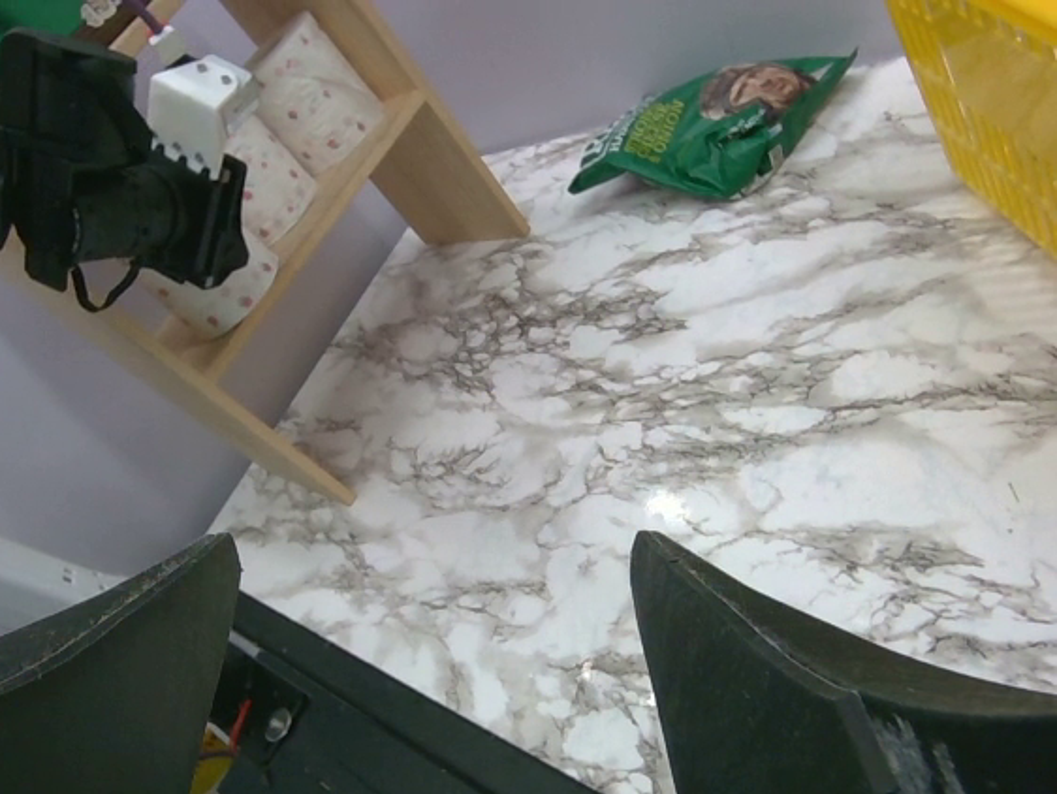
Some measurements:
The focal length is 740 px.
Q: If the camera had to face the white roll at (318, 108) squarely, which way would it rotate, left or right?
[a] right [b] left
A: [b] left
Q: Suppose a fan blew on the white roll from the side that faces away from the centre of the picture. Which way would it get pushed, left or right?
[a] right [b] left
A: [a] right
